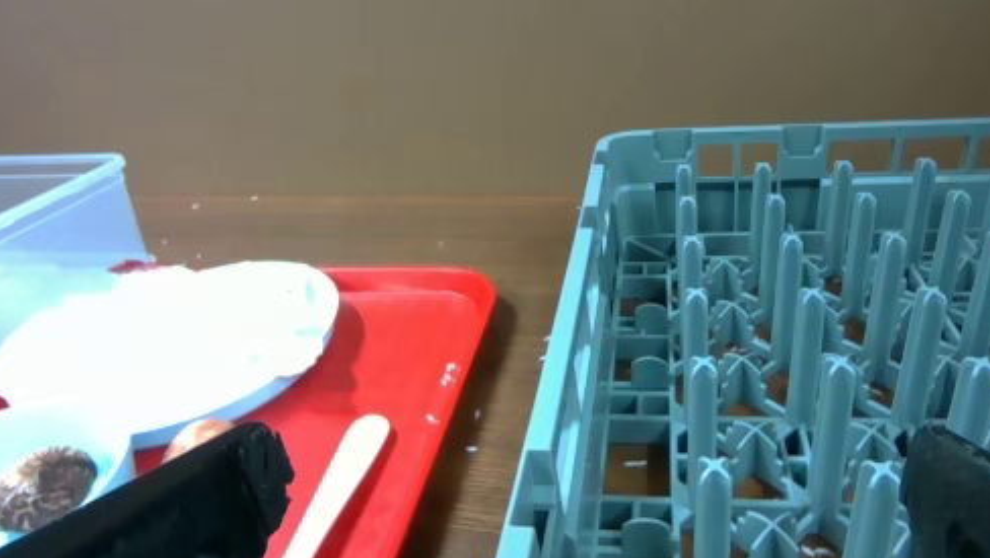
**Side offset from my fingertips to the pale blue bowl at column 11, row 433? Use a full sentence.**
The TCP must translate sideways to align with the pale blue bowl, by 28.9 cm left.

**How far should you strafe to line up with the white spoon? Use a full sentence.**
With respect to the gripper tips, the lateral displacement of the white spoon is 12.1 cm left.

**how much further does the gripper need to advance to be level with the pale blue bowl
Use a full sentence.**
The forward distance from the fingertips along the gripper's pointing direction to the pale blue bowl is 17.5 cm.

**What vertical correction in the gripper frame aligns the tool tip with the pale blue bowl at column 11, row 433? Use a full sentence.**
For the arm to point straight at the pale blue bowl at column 11, row 433, its up/down shift in the tool frame is 16.1 cm down.

